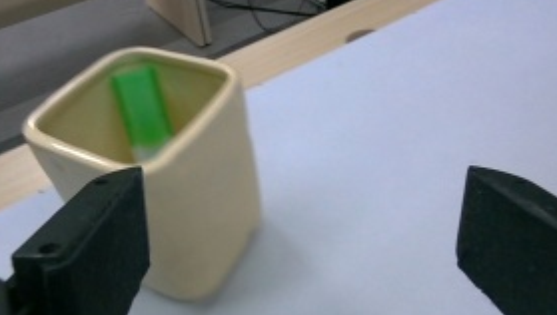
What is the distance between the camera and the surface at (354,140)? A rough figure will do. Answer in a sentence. The surface at (354,140) sits about 35 cm away.
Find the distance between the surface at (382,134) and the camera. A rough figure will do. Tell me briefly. About 35 cm.
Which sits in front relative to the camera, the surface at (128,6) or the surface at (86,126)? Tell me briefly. Closer: the surface at (86,126)
